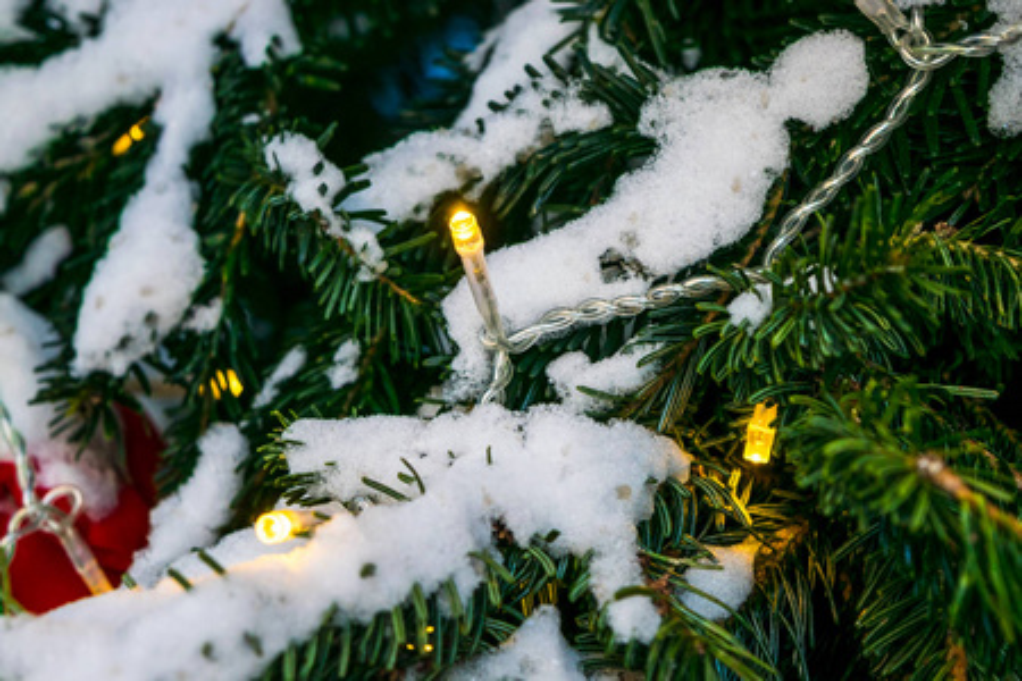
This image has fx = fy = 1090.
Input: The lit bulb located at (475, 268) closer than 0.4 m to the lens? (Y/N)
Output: Y
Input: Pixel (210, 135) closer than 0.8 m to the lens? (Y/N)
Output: Y
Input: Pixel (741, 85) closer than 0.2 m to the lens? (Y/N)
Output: N
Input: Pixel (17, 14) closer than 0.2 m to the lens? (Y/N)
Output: N
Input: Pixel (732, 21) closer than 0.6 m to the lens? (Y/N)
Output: Y
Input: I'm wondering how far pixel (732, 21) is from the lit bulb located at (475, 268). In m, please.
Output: 0.143 m
